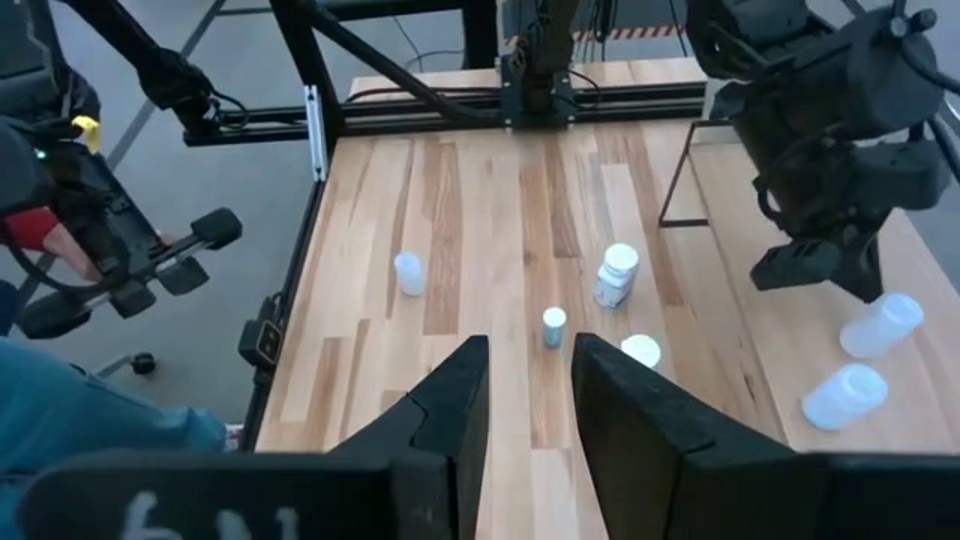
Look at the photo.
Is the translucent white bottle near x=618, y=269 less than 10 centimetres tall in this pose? yes
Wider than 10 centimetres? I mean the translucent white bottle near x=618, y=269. no
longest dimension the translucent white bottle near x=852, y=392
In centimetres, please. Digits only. 6.3
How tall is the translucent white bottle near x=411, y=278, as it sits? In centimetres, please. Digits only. 6.4
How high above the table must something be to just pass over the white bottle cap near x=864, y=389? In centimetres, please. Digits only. 20.8
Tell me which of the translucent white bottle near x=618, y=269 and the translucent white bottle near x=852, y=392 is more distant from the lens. translucent white bottle near x=618, y=269
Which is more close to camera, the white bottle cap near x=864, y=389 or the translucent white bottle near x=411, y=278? white bottle cap
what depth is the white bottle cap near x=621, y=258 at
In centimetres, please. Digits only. 57.9
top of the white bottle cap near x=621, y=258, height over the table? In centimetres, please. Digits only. 8.5
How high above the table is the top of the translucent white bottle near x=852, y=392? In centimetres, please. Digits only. 20.8
